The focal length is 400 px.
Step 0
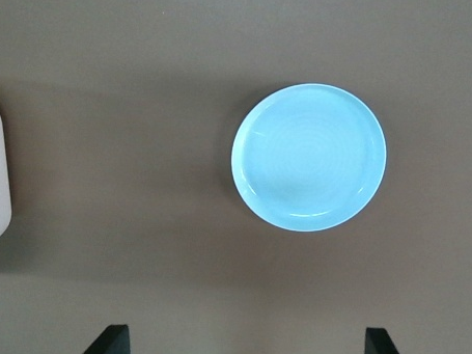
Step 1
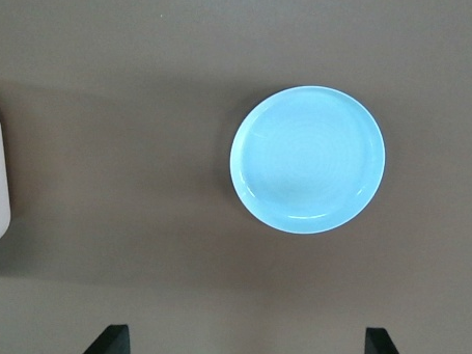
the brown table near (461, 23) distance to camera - 44.2 cm
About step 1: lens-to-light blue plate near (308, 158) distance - 49.1 cm
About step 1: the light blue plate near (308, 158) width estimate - 18.6 cm
